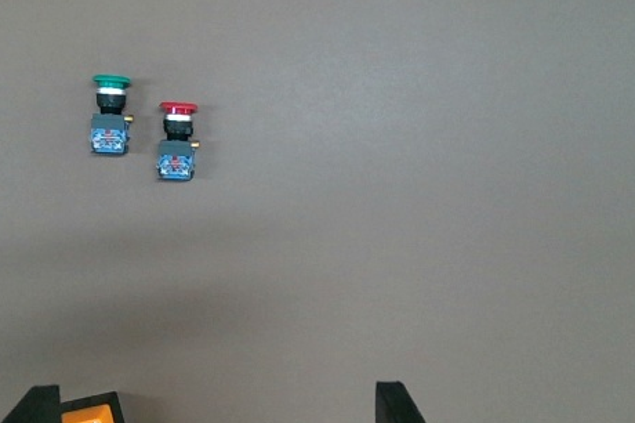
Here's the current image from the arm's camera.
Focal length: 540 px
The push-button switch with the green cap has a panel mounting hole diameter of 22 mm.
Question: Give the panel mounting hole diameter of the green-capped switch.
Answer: The green-capped switch has a panel mounting hole diameter of 22 mm.

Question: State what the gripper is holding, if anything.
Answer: The gripper doesn't appear to be holding anything.

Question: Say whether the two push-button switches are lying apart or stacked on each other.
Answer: They are lying apart, side by side with a gap between them.

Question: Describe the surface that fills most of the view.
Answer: It is a plain grey surface with no printed pattern, only soft shadows.

Question: Would a move to the left bring the gripper in line with the red button at (176, 141)?
Answer: Yes.

